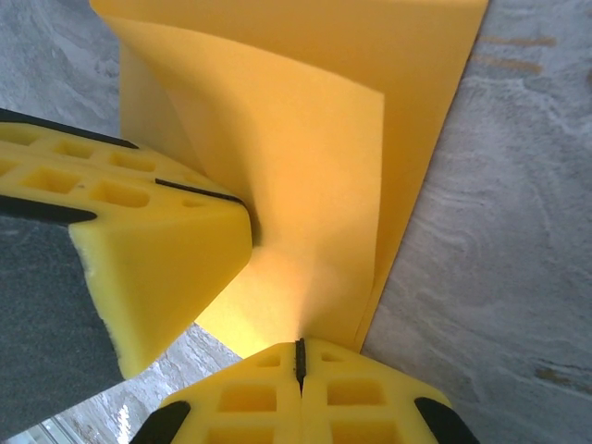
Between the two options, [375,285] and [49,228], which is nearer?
[49,228]

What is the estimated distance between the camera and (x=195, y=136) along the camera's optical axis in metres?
0.096

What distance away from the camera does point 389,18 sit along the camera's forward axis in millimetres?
62

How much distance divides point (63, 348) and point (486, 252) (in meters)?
0.078

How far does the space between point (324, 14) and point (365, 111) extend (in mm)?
20

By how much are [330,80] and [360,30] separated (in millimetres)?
10

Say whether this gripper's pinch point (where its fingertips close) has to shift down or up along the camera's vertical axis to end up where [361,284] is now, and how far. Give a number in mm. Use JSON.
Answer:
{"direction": "up", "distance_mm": 22}

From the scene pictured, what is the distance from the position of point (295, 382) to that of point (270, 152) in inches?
1.92

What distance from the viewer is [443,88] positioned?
0.060 meters

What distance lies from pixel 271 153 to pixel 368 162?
0.023m

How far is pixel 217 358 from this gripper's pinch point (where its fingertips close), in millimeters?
38

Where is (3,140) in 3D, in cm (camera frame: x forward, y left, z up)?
(7.7, 6.3, 1.8)

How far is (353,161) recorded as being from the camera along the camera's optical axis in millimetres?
72

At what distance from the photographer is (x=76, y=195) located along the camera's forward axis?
0.210 ft

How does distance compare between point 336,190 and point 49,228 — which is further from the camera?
point 336,190

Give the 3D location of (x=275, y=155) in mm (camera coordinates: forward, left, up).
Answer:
(81, 5, 15)

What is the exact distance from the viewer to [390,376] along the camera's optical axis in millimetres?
70

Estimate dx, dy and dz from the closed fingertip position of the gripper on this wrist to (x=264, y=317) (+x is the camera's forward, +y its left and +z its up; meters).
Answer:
(0.005, 0.010, 0.010)

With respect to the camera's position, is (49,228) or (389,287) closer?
(49,228)

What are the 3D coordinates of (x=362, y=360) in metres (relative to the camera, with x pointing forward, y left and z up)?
(0.077, -0.014, -0.030)

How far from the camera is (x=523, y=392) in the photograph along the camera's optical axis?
0.216 ft

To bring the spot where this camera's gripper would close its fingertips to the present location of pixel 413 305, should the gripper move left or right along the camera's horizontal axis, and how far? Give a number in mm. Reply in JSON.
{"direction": "right", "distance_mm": 23}

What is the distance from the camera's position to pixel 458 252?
0.066m

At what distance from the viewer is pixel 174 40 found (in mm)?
89

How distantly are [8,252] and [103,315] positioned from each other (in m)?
0.018
